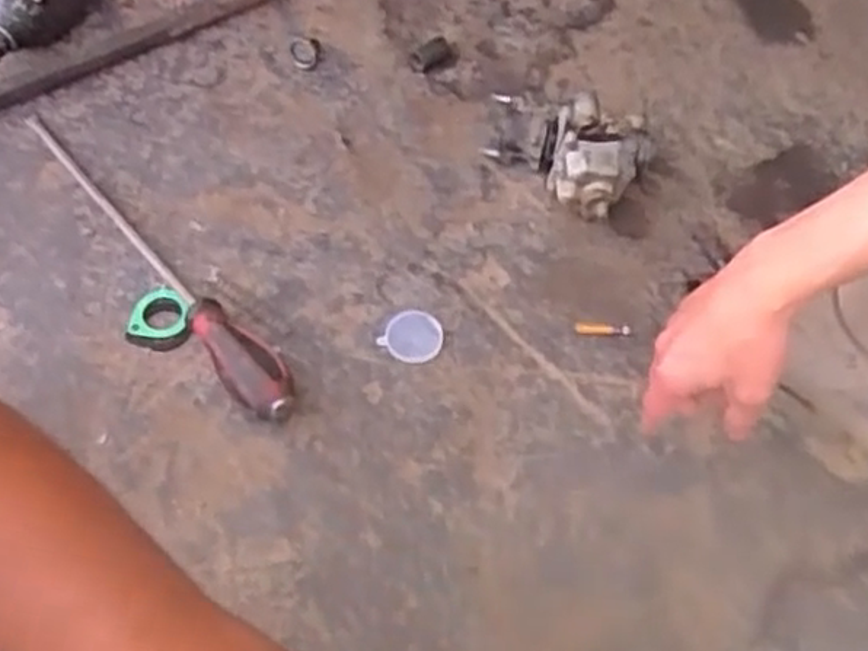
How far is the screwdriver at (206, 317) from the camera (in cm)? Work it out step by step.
Edge pixels: (30, 126), (295, 391)
Physical span across the line of sight ~ 30.6 cm
Apparent span = sqrt((295 - 30)**2 + (391 - 126)**2) = 375 px
Focal length ~ 960 px
Depth = focal length * physical span / apparent span = 960 * 30.6 / 375 = 78.3 cm
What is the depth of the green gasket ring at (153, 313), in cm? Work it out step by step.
Edge pixels: (126, 321), (189, 320)
Physical span across the line of sight ~ 5.0 cm
Apparent span = sqrt((189 - 126)**2 + (321 - 320)**2) = 63 px
Depth = focal length * physical span / apparent span = 960 * 5.0 / 63 = 76.2 cm
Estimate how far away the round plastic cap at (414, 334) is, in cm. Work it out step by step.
Edge pixels: (376, 338), (444, 338)
Physical span across the line of sight ~ 5.5 cm
Apparent span = 444 - 376 = 68 px
Depth = focal length * physical span / apparent span = 960 * 5.5 / 68 = 77.6 cm
